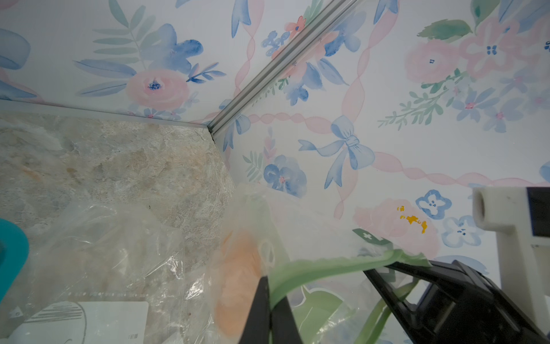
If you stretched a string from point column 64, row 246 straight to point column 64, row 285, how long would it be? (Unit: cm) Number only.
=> 5.0
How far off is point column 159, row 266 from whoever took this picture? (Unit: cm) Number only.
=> 36.3
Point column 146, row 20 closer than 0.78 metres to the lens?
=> yes
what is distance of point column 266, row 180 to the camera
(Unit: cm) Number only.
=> 64.8
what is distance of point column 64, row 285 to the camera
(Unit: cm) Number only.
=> 26.1
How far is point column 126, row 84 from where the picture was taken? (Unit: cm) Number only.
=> 39.4
